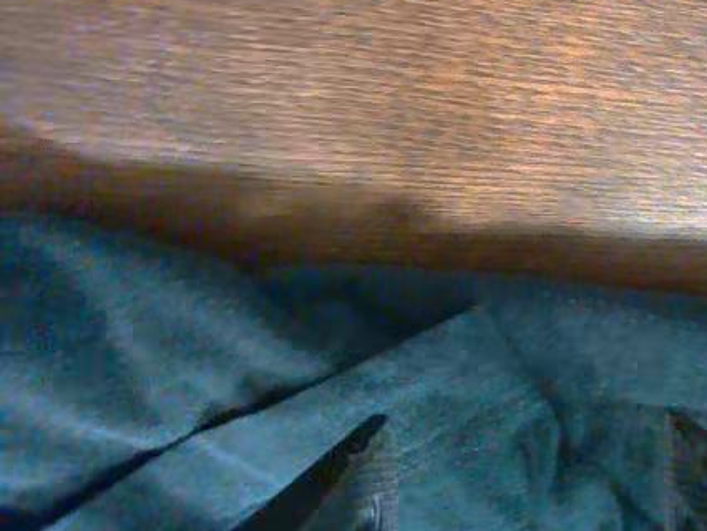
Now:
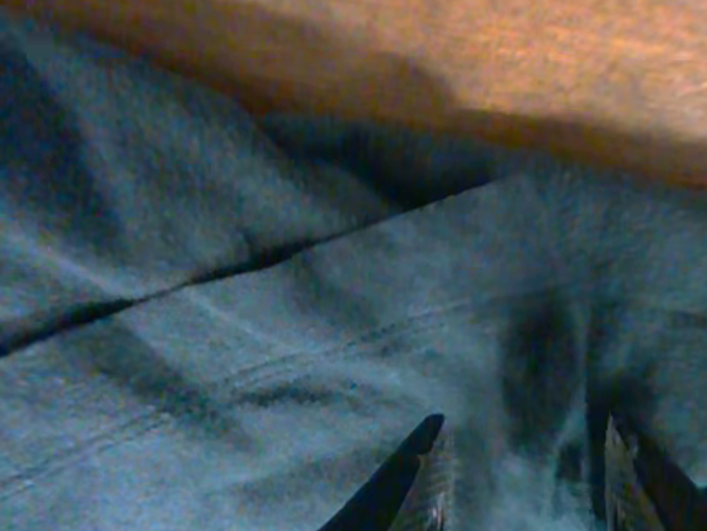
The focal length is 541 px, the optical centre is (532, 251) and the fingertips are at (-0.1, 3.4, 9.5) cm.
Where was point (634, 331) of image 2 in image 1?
[625, 430]
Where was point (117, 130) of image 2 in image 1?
[133, 309]
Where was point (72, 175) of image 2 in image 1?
[101, 352]
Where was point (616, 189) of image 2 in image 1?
[590, 302]
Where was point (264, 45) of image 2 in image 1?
[262, 208]
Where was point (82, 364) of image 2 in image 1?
[108, 528]
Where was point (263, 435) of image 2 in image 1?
out of view
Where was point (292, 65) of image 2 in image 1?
[289, 221]
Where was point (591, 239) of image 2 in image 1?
[574, 348]
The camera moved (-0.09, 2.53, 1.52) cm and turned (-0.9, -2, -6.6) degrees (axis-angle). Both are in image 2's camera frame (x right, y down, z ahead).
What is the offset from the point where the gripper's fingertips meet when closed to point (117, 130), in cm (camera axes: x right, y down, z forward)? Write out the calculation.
Match in image 1: (133, 309)
Lens distortion: small
Without the rotation = (133, 309) rotated by (0.9, 2, 6.6) degrees = (158, 255)
Shift in y = 255 − 130 = 125 px
Pixels from centre = 255 − 251 = 4 px
Depth = (focal length × move down − pixels from centre × move ahead) ÷ shift = (541 × 2.53 − 4 × 1.52) ÷ 125 = (1368.73 − 6.08) ÷ 125 = 1362.65 ÷ 125 = 10.9 cm
Right of the camera ≈ -8.5 cm
Down from the camera ≈ -2.5 cm
From the fingertips = (right, down, depth) − fingertips = (-8.5, -2.5, 10.9) − (-0.1, 3.4, 9.5) = (-8.4, -5.9, 1.4) cm
Between the fingers? no
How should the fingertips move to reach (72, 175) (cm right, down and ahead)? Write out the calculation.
Match in image 1: (101, 352)
Lens distortion: small
Without the rotation = (101, 352) rotated by (0.9, 2, 6.6) degrees = (124, 293)
Shift in y = 293 − 175 = 118 px
Pixels from centre = 293 − 251 = 42 px
Depth = (focal length × move down − pixels from centre × move ahead) ÷ shift = (541 × 2.53 − 42 × 1.52) ÷ 118 = (1368.73 − 63.84) ÷ 118 = 1304.89 ÷ 118 = 11.1 cm
Right of the camera ≈ -9.6 cm
Down from the camera ≈ -1.6 cm
From the fingertips = (right, down, depth) − fingertips = (-9.6, -1.6, 11.1) − (-0.1, 3.4, 9.5) = (-9.5, -5.0, 1.6) cm
Between the fingers? no
